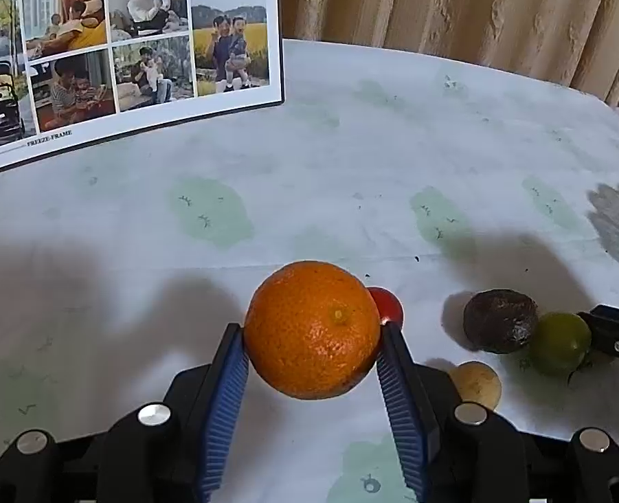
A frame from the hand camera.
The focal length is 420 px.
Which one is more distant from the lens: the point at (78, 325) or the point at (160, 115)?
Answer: The point at (160, 115), it's more distant.
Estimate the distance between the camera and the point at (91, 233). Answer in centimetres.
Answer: About 22.1cm from the camera.
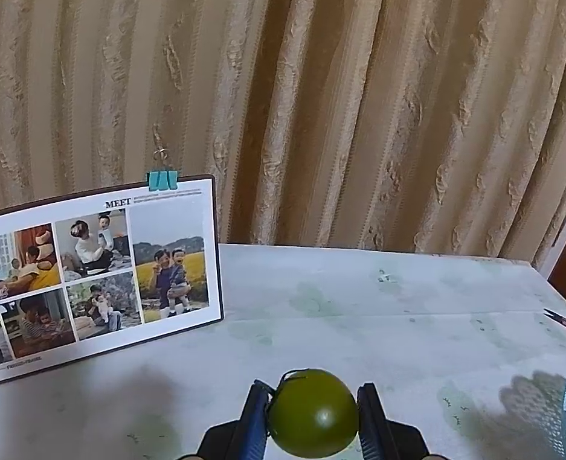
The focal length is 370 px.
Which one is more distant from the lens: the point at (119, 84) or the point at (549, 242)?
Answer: The point at (549, 242), it's more distant.
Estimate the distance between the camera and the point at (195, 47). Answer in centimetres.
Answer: About 64.2cm from the camera.
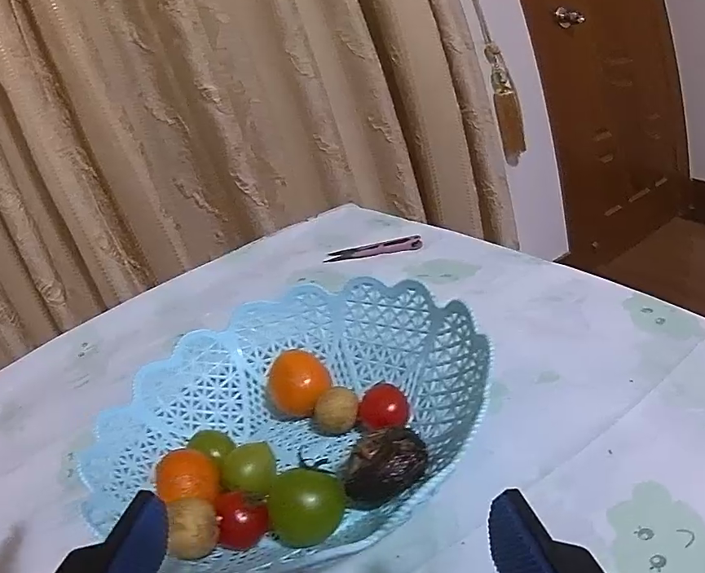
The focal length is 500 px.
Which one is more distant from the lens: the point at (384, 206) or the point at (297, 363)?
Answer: The point at (384, 206), it's more distant.
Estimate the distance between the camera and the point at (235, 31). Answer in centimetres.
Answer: About 89.6cm from the camera.
